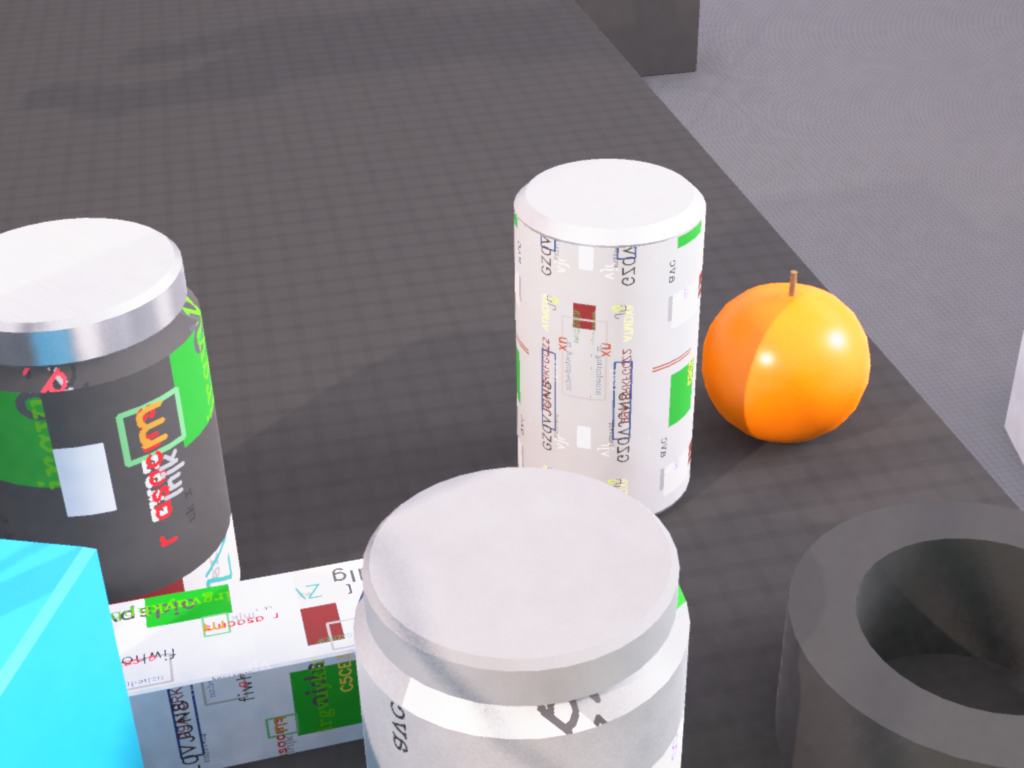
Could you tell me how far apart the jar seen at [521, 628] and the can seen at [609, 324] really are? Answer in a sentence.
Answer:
The vector from the jar seen at [521, 628] to the can seen at [609, 324] has a length of 16.6 cm.
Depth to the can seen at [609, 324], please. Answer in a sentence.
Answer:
The distance between the camera and the can seen at [609, 324] comes out to 47.8 cm.
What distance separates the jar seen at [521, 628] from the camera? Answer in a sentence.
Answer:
The jar seen at [521, 628] has a depth from the camera of 33.4 cm.
